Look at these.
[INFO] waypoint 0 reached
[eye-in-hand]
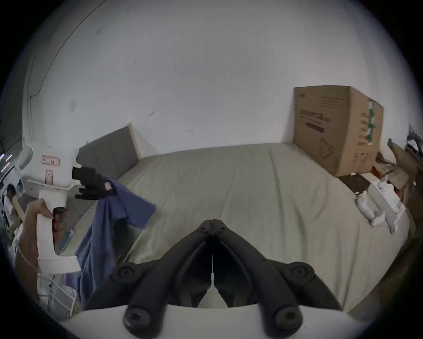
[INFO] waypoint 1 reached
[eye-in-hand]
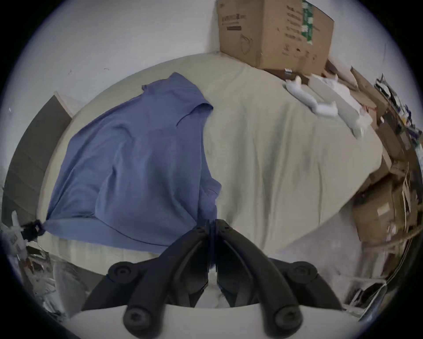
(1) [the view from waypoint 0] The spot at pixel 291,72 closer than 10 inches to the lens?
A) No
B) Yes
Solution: A) No
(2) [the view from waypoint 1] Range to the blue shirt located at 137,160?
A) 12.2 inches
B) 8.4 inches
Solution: B) 8.4 inches
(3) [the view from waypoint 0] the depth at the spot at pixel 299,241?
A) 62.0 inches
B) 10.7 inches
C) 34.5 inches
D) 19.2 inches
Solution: B) 10.7 inches
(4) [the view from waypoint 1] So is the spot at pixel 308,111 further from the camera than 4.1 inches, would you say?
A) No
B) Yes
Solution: B) Yes
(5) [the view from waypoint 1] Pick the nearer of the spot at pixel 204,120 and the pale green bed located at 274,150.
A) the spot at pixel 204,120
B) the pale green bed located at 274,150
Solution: B) the pale green bed located at 274,150
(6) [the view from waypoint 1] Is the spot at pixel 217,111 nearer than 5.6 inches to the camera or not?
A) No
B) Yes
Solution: A) No
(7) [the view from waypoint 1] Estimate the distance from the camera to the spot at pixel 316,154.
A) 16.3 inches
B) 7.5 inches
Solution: B) 7.5 inches
